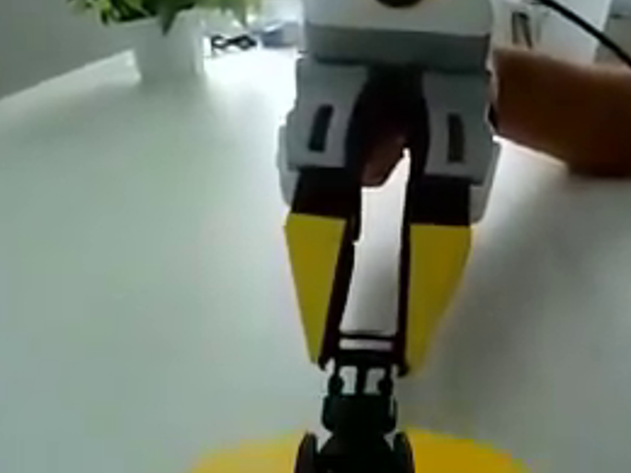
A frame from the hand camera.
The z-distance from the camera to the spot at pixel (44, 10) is 2145 mm.
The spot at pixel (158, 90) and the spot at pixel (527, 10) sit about 1642 mm from each other.
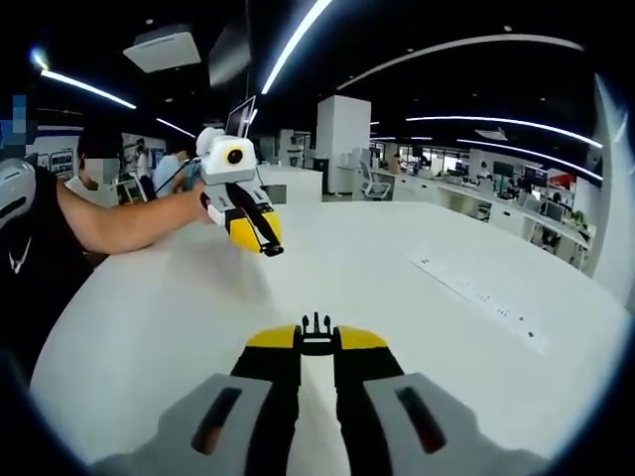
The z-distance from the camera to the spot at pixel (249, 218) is 269 mm.
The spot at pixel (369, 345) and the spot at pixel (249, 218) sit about 228 mm from each other.
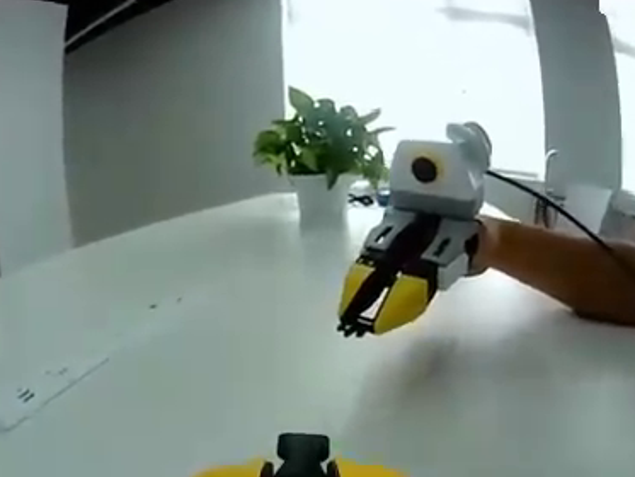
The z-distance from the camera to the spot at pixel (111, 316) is 392 mm.
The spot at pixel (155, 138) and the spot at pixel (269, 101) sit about 937 mm from each other.
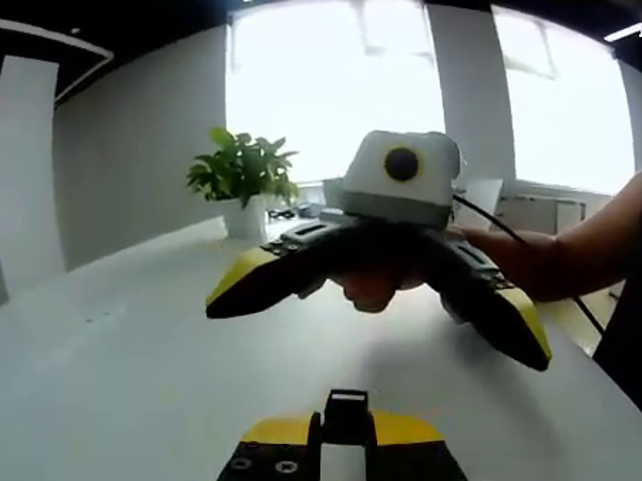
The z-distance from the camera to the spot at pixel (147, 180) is 2374 mm.
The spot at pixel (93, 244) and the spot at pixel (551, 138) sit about 4437 mm from each other.
